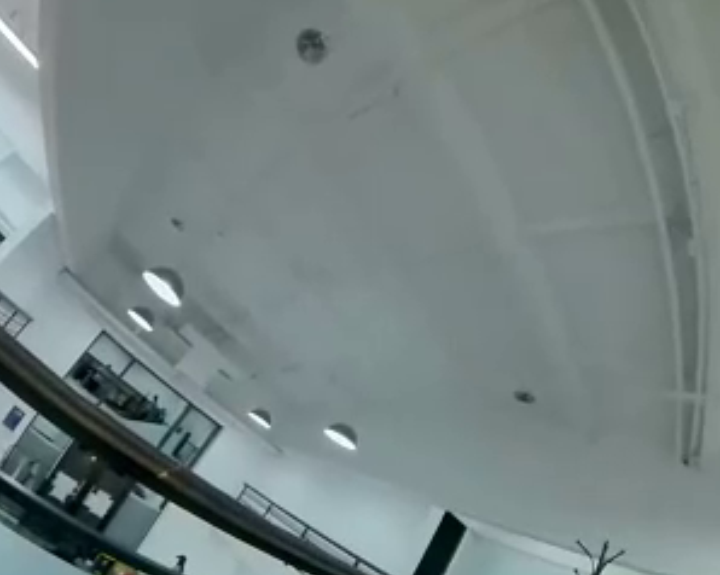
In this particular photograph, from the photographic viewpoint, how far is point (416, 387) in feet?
14.28

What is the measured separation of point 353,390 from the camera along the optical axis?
15.913 ft

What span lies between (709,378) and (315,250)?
371.0cm

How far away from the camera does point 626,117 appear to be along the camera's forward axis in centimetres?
187.1

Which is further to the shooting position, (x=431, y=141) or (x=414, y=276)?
(x=414, y=276)

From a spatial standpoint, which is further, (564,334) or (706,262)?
(564,334)

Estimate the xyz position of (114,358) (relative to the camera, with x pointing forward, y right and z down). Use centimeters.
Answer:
(570.6, -424.5, 98.2)

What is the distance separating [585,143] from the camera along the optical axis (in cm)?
210.3

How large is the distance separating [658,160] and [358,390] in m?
4.09

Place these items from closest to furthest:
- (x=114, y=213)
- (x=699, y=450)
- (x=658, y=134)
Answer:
(x=658, y=134) < (x=699, y=450) < (x=114, y=213)

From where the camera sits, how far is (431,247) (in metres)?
3.17

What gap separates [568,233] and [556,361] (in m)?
1.29

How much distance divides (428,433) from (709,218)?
12.445 ft

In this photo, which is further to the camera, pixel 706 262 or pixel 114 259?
pixel 114 259

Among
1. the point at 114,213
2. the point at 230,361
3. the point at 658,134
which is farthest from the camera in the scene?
the point at 230,361

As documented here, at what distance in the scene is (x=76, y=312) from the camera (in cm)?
533.3

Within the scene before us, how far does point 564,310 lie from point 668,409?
1.48m

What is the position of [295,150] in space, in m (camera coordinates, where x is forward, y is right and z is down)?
(3.163, -0.529, -1.152)

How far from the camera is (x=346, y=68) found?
258.2 cm

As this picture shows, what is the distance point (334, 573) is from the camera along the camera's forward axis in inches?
33.03

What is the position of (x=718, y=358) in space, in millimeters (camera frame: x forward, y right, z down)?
(2050, 2703, 324)

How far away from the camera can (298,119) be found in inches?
117.06

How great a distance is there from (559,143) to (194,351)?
5.34 meters
